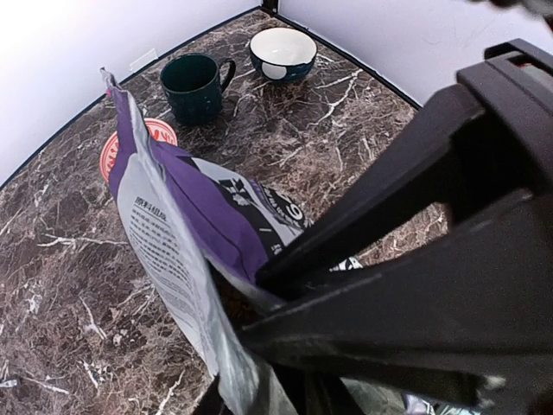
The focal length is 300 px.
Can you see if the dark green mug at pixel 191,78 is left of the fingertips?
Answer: Yes.
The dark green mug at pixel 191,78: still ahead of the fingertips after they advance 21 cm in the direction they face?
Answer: Yes.
